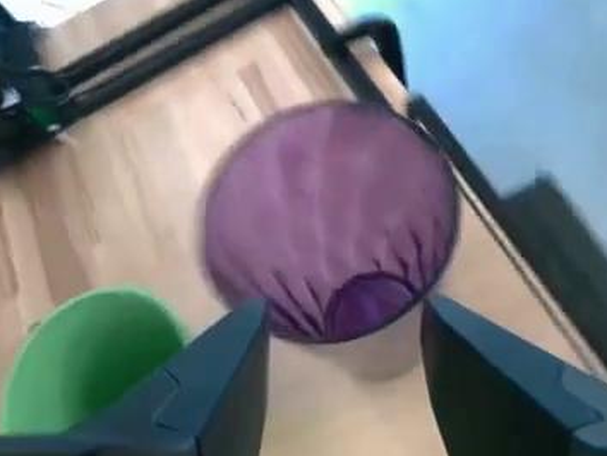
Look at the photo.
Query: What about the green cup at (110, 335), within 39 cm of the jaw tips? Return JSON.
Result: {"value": true}
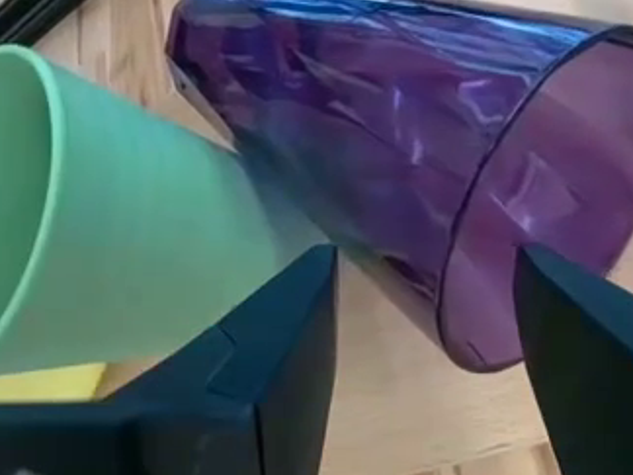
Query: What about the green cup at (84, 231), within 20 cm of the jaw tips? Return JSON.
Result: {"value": true}
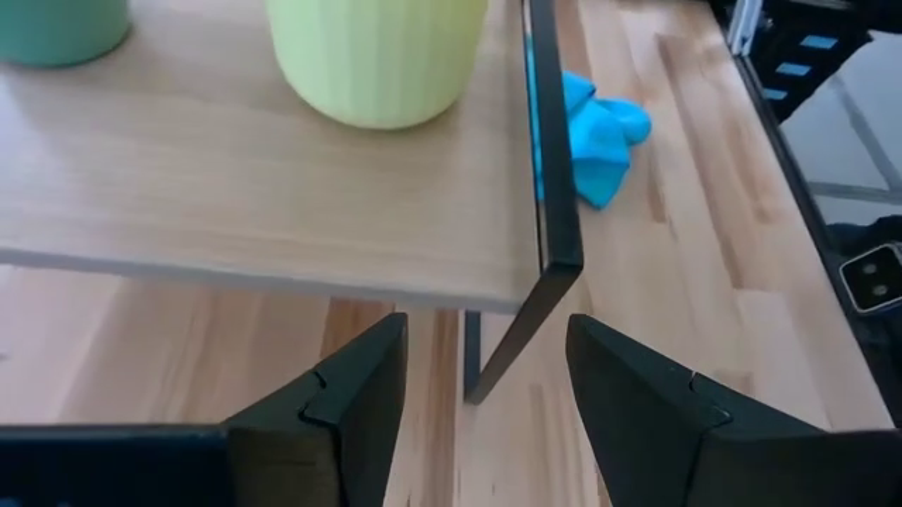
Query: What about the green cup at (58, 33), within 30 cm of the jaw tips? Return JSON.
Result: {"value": true}
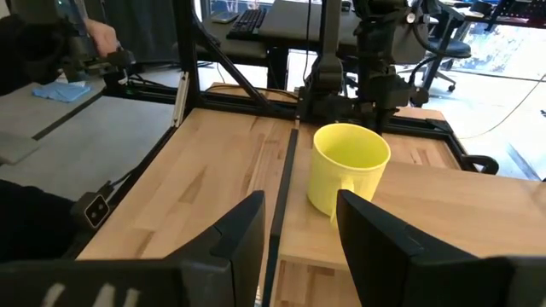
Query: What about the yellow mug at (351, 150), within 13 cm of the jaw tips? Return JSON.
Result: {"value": false}
